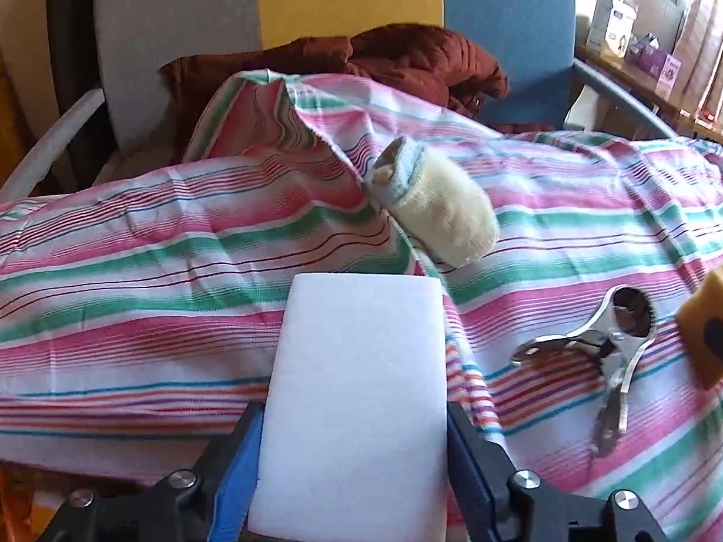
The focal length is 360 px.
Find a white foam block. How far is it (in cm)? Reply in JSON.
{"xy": [352, 450], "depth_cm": 10.3}
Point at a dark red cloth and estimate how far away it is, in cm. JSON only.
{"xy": [434, 64], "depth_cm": 39.6}
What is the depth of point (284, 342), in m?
0.12
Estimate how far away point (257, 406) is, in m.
0.11
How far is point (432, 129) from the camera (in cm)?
37.2
